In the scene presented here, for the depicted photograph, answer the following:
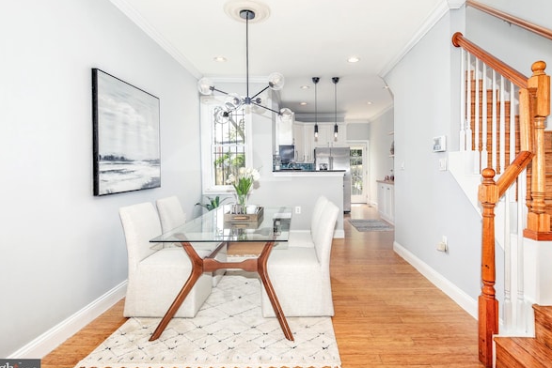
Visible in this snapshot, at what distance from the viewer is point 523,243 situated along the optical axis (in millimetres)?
1673

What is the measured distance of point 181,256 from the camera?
2.42 meters

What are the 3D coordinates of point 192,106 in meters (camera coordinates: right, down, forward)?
(-1.25, -1.16, 4.56)

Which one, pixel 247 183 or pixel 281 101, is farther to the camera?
pixel 281 101

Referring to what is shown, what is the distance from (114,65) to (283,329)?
2487mm

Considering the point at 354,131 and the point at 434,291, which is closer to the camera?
the point at 434,291

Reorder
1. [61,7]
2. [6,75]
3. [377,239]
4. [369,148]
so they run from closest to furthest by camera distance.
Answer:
1. [6,75]
2. [61,7]
3. [377,239]
4. [369,148]

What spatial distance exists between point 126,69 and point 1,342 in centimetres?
219

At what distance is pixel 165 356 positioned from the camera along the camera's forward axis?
186 centimetres

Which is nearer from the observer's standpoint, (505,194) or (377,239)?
(505,194)

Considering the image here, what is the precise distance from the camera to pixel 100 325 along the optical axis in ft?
7.40

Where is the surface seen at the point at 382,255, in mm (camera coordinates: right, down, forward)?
(1383, 935, 3992)

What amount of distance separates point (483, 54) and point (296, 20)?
64.7 inches

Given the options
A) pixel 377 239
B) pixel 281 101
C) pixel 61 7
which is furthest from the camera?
pixel 281 101

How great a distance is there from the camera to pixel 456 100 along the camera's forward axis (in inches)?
104

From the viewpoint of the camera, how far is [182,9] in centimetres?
277

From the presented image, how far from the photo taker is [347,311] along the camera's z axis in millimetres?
2443

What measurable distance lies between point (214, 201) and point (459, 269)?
3.31 m

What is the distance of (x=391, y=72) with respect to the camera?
13.7ft

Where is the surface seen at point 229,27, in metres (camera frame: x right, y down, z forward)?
(-0.47, -1.61, 3.12)

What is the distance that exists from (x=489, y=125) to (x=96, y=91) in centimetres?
327

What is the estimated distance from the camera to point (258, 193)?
4.99m

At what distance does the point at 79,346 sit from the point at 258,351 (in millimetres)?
1157
